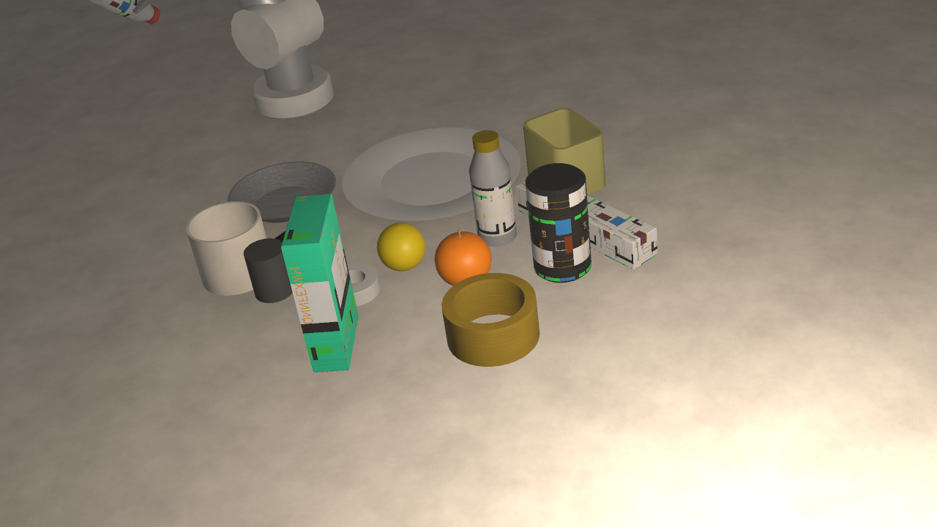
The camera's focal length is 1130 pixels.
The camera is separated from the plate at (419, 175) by 4.9 feet.
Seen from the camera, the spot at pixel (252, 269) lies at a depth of 4.2 feet.
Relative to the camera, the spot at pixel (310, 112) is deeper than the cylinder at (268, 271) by 1.3 feet.
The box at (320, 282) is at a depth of 3.7 feet.
